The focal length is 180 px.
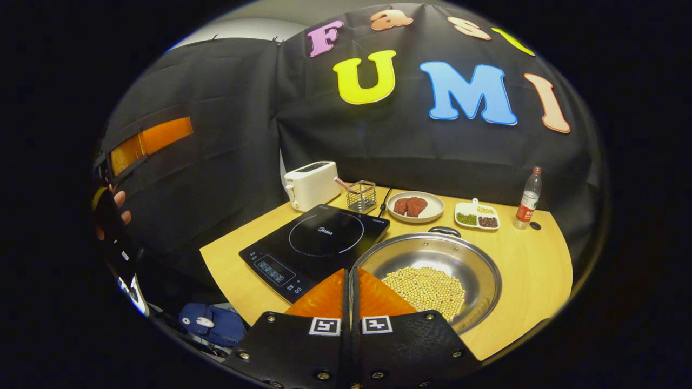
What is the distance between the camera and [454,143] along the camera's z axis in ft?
1.803

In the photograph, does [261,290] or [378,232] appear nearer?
[261,290]

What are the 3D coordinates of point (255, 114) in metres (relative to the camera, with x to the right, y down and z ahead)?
(-0.695, -0.722, 1.031)

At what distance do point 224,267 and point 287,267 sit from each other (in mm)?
228

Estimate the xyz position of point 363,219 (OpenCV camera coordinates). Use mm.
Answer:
(46, 67, 490)

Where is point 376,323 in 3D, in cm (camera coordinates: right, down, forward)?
(1.4, 6.9, 6.3)

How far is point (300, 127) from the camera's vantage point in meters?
0.949

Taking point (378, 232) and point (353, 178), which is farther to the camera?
point (353, 178)

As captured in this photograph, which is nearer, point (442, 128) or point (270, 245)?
point (270, 245)

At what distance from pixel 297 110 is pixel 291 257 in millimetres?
966

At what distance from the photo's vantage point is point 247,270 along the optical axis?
356 millimetres

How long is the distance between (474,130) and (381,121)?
404 mm

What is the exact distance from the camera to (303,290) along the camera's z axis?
265 millimetres

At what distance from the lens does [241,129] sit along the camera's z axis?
3.147 feet

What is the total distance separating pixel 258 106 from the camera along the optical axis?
1041mm

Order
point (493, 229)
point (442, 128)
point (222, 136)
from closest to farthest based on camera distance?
point (493, 229) < point (442, 128) < point (222, 136)

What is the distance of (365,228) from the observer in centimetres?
44.8

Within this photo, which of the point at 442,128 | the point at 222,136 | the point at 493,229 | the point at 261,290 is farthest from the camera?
the point at 222,136

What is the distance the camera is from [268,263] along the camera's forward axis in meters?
0.332

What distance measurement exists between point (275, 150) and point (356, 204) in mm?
821

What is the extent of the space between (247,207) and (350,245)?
3.009 ft

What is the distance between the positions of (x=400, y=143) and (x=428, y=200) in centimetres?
29.6

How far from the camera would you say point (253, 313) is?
0.236 meters
